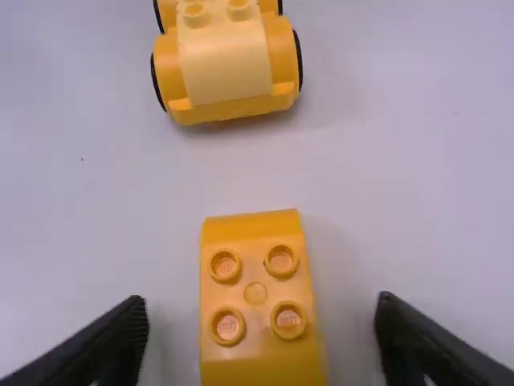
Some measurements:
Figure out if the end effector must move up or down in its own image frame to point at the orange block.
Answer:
up
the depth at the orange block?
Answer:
roughly 87 mm
